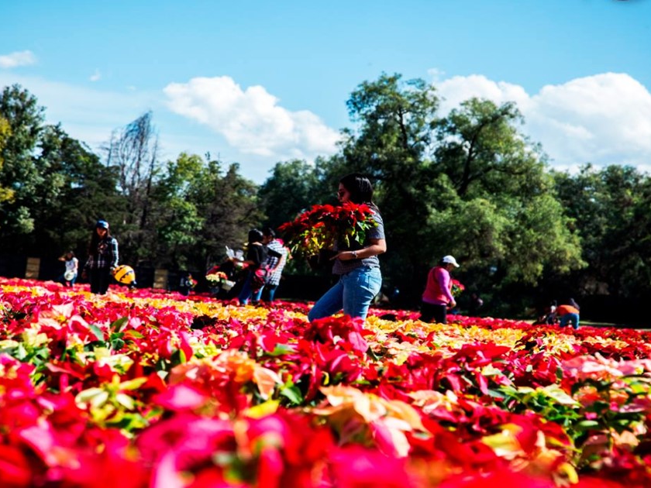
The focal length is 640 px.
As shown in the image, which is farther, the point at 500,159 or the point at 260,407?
the point at 500,159

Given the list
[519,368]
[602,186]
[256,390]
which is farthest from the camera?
[602,186]

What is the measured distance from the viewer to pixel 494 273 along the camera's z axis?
42570 mm

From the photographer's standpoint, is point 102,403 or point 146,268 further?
point 146,268

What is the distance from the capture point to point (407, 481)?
102 centimetres

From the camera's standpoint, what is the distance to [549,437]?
6.76 feet

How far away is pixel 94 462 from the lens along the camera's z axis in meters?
1.07

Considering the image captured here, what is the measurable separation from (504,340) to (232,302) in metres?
4.88

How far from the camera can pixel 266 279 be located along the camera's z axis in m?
11.0

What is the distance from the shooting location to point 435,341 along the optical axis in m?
5.48

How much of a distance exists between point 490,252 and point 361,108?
1045cm

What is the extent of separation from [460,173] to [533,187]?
3826 millimetres

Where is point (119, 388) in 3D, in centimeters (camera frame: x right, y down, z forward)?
(-61, 43, 187)

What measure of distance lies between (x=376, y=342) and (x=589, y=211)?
51.2 metres

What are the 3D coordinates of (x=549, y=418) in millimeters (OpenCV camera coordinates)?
(834, 652, 2411)

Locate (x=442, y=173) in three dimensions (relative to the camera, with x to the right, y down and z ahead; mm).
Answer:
(6182, -3738, 33887)

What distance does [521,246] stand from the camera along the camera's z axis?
31913 mm

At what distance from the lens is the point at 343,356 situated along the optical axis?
93.9 inches

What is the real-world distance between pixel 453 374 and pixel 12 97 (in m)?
55.3

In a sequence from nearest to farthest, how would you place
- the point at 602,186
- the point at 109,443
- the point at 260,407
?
1. the point at 109,443
2. the point at 260,407
3. the point at 602,186

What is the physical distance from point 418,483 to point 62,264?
36.1 meters

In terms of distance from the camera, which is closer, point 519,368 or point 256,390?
point 256,390

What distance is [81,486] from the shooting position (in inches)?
38.7
